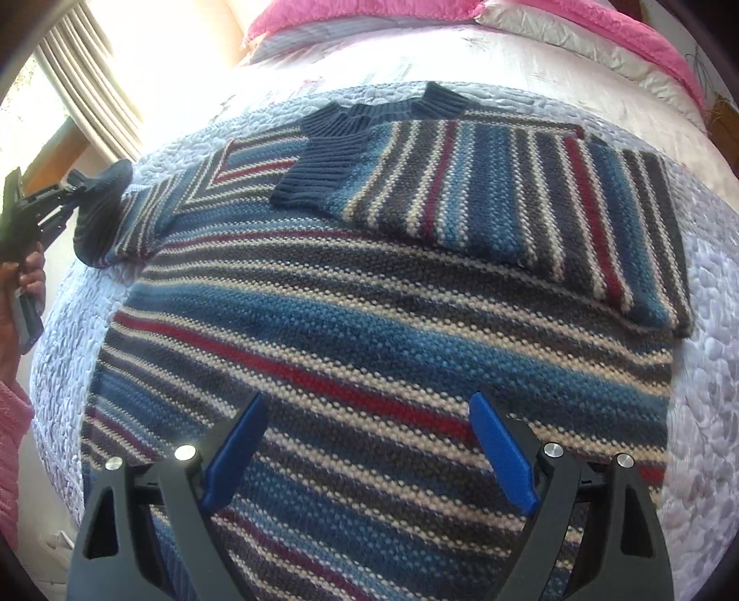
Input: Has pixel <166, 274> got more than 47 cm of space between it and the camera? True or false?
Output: false
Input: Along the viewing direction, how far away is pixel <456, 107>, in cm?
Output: roughly 21.8 cm
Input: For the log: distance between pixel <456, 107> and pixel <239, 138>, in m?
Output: roughly 0.291 m
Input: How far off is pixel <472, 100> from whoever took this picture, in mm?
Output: roughly 233 mm
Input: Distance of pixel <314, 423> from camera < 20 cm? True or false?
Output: true
